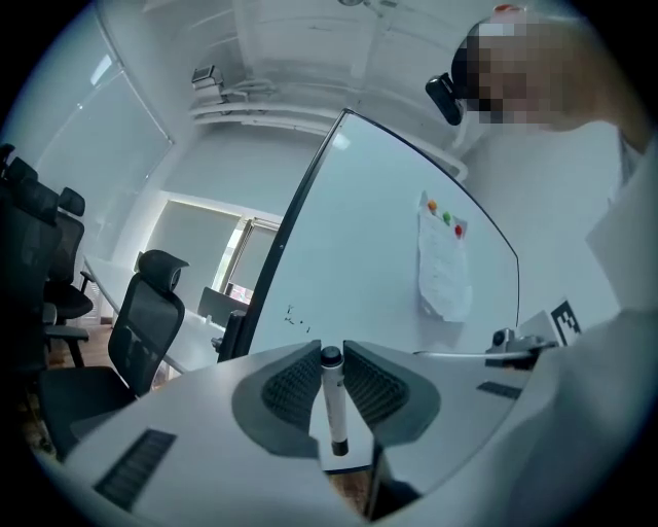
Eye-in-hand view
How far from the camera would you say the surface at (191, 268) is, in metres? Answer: 1.208 metres
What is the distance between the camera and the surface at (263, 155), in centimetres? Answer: 137.5 centimetres
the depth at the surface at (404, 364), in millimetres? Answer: 65 millimetres
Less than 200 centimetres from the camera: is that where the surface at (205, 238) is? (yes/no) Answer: Yes
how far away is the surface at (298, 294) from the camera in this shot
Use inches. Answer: 9.1 inches
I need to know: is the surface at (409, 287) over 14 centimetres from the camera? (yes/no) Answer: Yes
